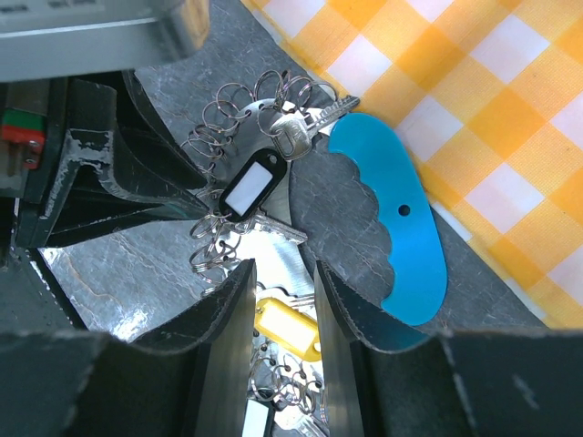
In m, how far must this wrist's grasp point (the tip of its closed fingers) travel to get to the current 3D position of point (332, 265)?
0.058

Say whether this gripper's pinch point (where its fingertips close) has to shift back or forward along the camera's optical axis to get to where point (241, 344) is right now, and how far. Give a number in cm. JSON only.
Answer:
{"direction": "back", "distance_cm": 4.3}

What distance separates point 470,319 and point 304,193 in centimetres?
10.9

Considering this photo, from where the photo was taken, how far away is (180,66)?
0.227 meters

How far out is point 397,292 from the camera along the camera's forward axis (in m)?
0.187

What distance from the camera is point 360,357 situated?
0.060 m

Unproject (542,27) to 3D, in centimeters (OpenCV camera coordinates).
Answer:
(12.0, -9.1, 16.7)

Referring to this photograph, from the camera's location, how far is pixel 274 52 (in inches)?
8.27

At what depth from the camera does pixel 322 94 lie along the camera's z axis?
20.2cm

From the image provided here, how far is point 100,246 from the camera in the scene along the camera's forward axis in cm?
24.3

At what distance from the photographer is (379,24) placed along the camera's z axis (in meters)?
0.187

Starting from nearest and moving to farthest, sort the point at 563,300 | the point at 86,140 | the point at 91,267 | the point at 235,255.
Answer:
1. the point at 86,140
2. the point at 563,300
3. the point at 235,255
4. the point at 91,267

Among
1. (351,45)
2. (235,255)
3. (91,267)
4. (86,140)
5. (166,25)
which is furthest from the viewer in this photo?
(91,267)

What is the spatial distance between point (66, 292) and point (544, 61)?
0.319 metres

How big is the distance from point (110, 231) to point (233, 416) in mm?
120

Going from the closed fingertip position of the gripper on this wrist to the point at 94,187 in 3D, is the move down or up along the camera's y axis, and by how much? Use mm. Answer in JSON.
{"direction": "up", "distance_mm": 33}

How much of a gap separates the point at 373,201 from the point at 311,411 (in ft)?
0.409

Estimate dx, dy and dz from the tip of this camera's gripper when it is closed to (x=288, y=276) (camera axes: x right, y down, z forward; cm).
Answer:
(0.1, 1.2, 5.7)

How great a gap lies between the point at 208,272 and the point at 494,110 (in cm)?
18.0

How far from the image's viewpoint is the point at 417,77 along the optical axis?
182 millimetres

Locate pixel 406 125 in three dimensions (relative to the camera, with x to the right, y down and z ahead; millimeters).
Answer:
(60, -48, 182)

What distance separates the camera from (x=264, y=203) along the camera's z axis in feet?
0.693

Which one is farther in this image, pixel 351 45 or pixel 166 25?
pixel 351 45

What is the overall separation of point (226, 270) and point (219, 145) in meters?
0.077

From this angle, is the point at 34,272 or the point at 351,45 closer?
the point at 351,45

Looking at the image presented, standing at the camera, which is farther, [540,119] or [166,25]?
[540,119]

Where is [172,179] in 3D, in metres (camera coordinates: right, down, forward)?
(-0.062, -0.021, 0.188)
